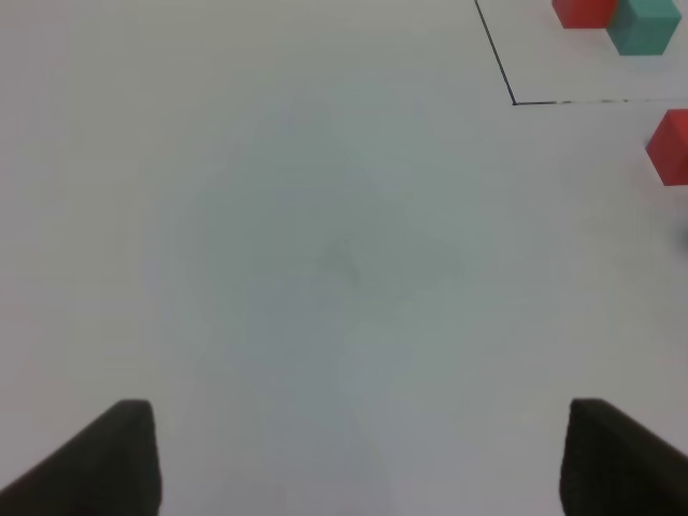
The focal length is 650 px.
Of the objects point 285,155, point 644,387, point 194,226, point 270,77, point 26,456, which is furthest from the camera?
point 270,77

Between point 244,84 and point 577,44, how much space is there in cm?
26.7

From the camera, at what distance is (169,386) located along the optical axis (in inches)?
13.68

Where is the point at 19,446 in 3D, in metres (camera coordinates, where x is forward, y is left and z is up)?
(0.326, 0.159, -0.095)

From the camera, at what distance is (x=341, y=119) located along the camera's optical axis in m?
0.47

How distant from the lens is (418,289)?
0.39 meters

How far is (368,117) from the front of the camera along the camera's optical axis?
0.47 metres

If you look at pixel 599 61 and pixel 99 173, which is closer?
pixel 99 173

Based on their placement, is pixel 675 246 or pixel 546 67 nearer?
pixel 675 246

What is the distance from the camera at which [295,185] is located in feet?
1.42

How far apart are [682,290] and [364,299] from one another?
0.19 metres

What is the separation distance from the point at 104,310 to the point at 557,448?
255 millimetres

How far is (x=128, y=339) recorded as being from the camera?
363 mm

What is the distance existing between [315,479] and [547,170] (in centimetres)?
25.9

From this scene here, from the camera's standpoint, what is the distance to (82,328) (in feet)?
1.20

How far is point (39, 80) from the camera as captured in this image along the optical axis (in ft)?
1.59

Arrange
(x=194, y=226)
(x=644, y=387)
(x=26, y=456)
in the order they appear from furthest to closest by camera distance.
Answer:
(x=194, y=226) → (x=644, y=387) → (x=26, y=456)

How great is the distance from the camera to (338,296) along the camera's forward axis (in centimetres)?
38.3

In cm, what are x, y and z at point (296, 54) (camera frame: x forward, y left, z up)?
(51.1, 3.6, 15.6)

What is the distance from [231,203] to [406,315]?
5.35 inches

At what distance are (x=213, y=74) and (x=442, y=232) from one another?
217 mm

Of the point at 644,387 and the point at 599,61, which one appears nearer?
the point at 644,387

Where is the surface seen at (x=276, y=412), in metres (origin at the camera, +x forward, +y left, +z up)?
(0.341, 0.034, -0.082)
